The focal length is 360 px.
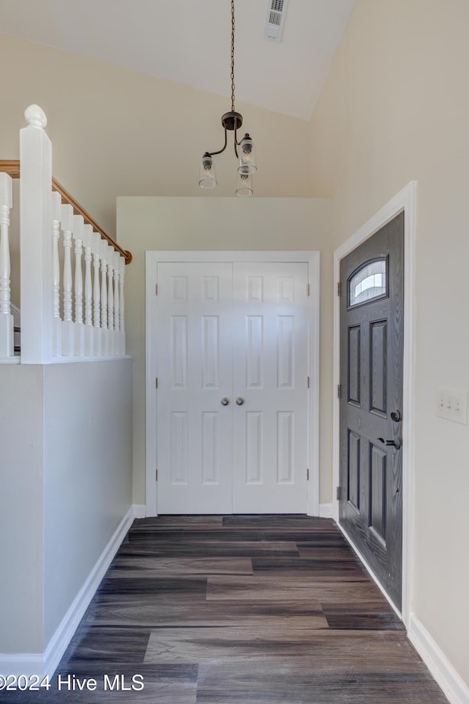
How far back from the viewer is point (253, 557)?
7.40ft

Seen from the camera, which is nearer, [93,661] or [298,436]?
[93,661]

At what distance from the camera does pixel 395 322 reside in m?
1.77

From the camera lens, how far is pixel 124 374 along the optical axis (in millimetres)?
2564

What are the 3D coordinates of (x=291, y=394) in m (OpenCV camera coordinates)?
(0.44, 0.33, 2.80)

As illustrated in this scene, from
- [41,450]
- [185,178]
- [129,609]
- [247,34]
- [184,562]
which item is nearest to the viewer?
[41,450]

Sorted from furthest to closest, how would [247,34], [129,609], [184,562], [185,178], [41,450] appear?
[185,178] → [247,34] → [184,562] → [129,609] → [41,450]

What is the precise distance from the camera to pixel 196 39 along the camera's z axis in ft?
9.11

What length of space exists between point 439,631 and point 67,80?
4624 millimetres

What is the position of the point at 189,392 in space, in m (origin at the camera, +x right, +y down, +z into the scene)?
(-0.35, 0.31, 2.78)

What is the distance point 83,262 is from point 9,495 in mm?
1992

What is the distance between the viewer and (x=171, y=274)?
2757 millimetres

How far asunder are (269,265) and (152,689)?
96.9 inches

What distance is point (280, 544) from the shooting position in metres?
2.40

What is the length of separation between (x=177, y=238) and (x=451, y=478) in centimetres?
229

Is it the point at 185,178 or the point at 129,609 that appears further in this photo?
the point at 185,178

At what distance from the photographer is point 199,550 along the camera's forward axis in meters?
2.32

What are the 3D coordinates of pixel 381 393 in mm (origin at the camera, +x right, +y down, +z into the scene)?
(792, 223, 1962)

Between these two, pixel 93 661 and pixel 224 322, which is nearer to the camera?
pixel 93 661

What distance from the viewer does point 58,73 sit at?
10.7 feet

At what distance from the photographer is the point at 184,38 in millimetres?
2804

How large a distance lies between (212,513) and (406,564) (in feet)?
4.95

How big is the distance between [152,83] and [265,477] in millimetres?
3590
